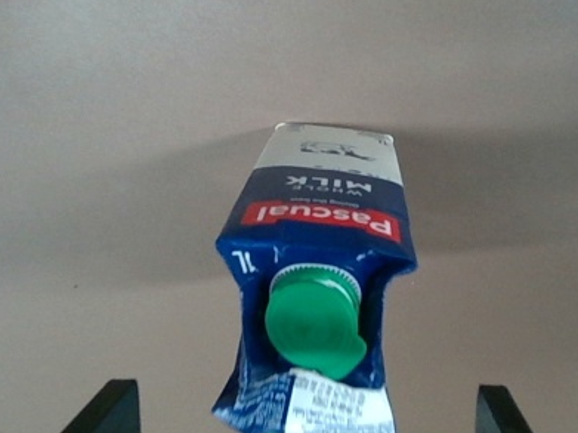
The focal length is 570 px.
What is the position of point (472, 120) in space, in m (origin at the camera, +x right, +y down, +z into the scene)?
(0.115, -0.060, 0.348)

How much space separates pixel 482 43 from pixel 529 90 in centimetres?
4.2

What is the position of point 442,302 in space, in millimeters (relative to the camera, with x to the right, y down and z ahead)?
(108, 60, 394)

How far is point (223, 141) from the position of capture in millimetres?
368

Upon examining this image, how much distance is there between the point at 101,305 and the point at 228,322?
0.090 metres

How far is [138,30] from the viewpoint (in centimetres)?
34.9

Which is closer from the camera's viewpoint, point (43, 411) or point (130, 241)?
point (130, 241)

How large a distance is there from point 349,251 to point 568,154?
235 millimetres

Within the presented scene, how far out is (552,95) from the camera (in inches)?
13.30

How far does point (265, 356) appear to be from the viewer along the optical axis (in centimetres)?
19.2

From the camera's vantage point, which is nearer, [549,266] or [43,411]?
[549,266]

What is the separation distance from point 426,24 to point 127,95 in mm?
188

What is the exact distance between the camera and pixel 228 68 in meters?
0.352

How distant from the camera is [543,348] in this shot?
0.401m

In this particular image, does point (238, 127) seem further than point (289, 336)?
Yes

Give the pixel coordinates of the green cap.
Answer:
(311, 318)

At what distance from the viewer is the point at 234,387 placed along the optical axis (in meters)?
0.200

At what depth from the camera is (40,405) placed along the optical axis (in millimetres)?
454
